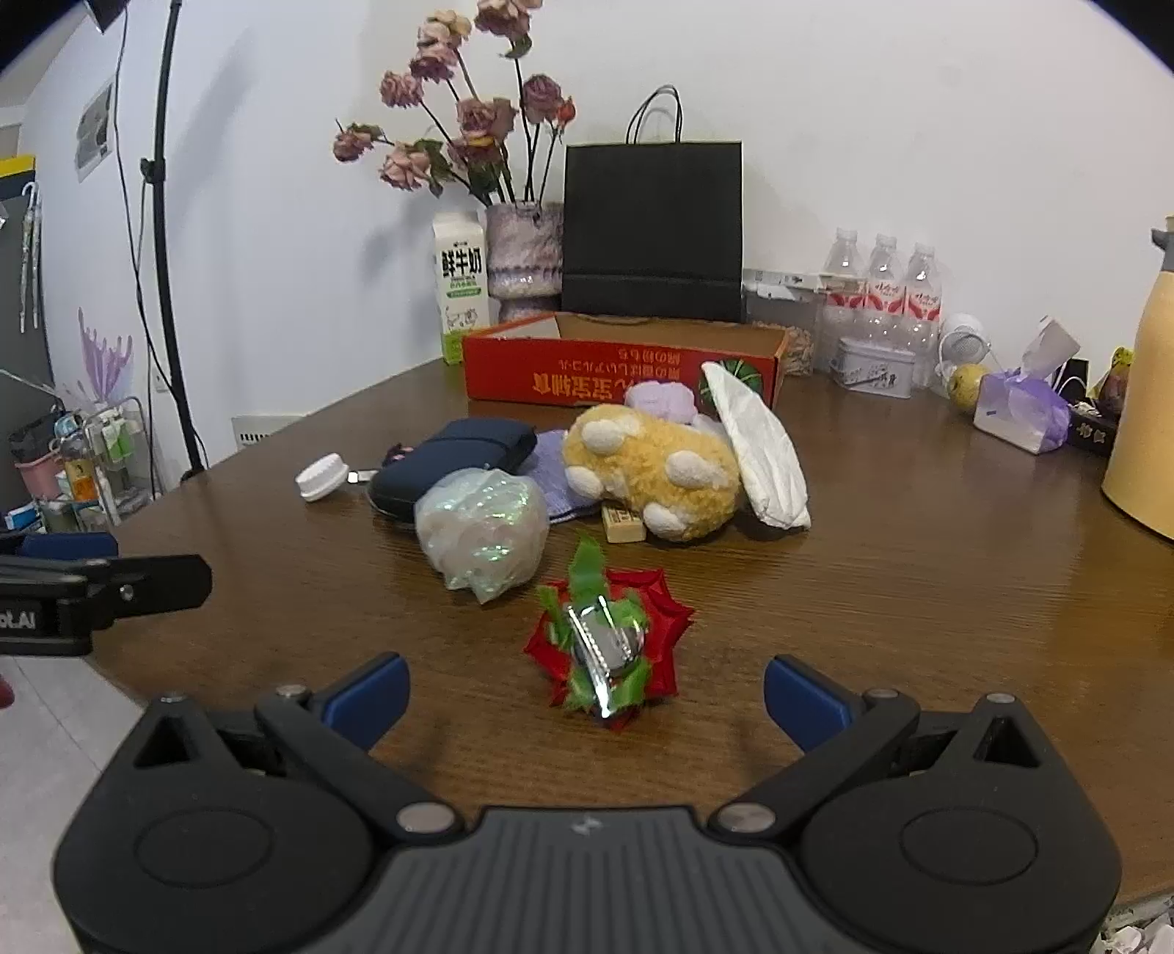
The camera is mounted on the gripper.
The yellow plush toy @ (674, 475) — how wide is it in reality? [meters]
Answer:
0.054 meters
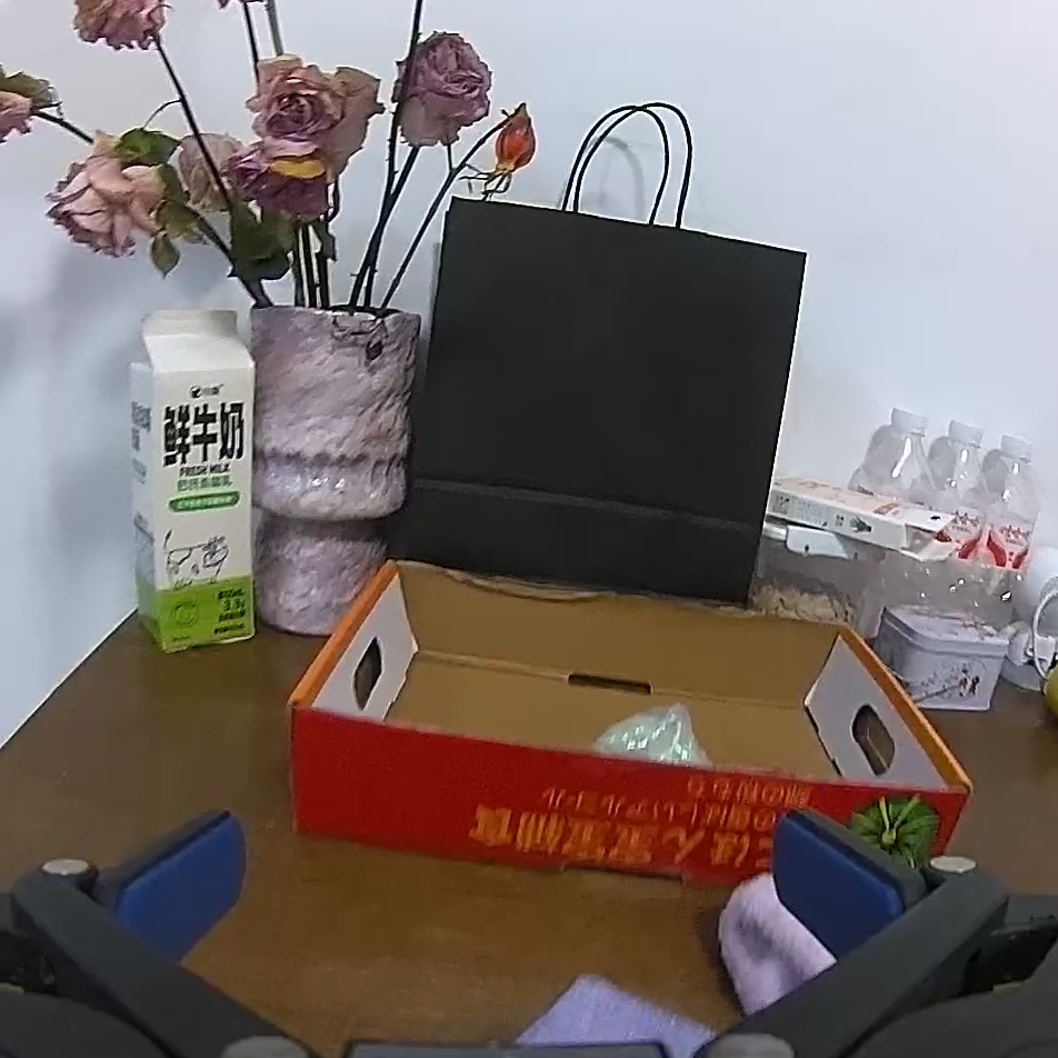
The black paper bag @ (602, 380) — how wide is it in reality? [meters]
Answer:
0.249 meters
